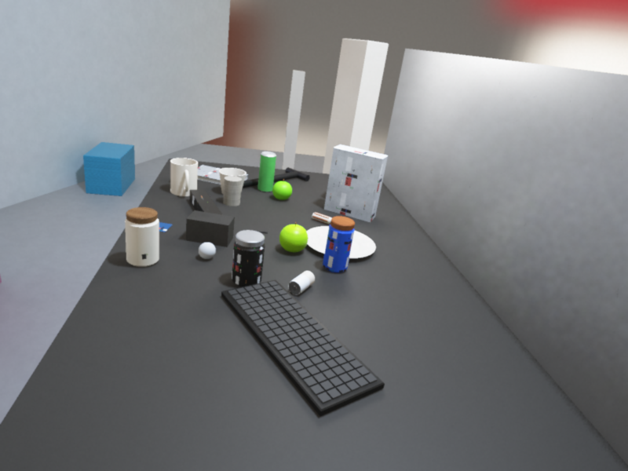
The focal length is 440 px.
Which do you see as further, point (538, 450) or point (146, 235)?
point (146, 235)

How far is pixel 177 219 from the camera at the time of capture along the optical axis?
1.24 m

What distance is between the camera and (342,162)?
4.574 feet

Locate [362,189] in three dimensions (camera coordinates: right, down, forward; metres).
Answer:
(0.153, -0.145, 1.396)

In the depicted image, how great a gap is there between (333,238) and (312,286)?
0.410ft

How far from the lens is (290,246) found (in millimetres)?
1117

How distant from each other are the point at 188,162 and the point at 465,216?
0.88 m

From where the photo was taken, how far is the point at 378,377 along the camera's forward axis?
0.76m

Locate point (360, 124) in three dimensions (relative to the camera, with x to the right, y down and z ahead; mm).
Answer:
(254, -603, 2401)

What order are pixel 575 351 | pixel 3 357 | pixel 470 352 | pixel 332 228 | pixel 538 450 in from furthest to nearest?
pixel 3 357 > pixel 332 228 > pixel 470 352 > pixel 575 351 > pixel 538 450

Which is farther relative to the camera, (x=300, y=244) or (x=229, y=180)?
(x=229, y=180)

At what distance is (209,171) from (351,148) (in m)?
0.55

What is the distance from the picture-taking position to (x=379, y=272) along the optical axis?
43.94 inches

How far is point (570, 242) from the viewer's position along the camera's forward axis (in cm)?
80.1

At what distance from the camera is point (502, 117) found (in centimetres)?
103.8

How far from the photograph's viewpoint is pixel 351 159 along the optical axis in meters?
1.38

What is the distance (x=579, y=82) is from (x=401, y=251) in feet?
1.96
